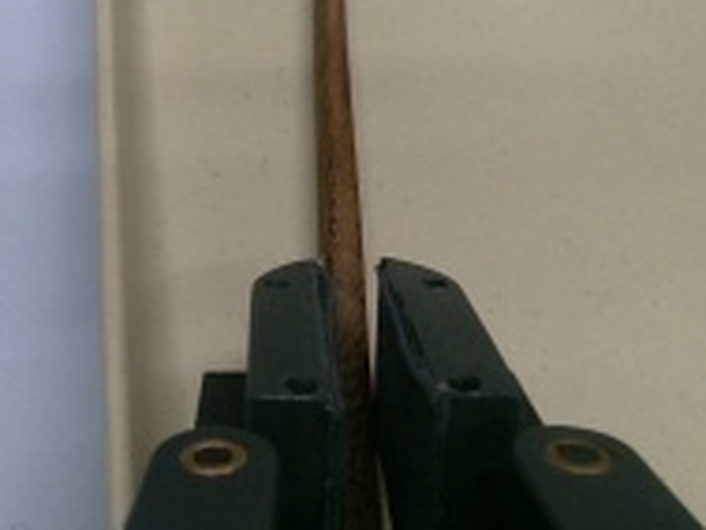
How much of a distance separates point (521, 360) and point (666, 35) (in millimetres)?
80

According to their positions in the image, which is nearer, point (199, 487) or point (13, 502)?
point (199, 487)

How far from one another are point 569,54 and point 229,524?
0.124 metres

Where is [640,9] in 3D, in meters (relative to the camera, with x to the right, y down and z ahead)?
(0.056, -0.050, 0.167)

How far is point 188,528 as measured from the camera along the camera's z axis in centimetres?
6.0

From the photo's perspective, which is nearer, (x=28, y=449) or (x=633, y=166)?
(x=28, y=449)

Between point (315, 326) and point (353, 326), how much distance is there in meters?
0.013

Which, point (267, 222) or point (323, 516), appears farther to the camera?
point (267, 222)

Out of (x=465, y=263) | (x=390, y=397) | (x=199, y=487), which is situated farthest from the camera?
(x=465, y=263)

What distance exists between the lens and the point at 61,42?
0.464ft

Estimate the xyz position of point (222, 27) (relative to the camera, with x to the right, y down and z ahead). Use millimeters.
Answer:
(-24, -43, 146)

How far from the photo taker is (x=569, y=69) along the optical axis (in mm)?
155

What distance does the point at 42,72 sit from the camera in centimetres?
13.7

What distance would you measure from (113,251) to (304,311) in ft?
0.104

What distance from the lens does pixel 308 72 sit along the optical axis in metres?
0.144

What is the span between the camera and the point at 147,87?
0.135m

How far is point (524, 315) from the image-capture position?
0.126m

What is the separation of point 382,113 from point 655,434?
0.219 ft

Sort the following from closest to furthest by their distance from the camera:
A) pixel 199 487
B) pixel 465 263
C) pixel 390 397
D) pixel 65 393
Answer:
1. pixel 199 487
2. pixel 390 397
3. pixel 65 393
4. pixel 465 263

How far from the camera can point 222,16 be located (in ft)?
0.484

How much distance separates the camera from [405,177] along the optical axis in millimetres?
136

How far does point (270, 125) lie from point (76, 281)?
0.042 m

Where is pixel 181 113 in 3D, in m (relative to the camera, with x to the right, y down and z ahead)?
(-0.029, -0.025, 0.134)
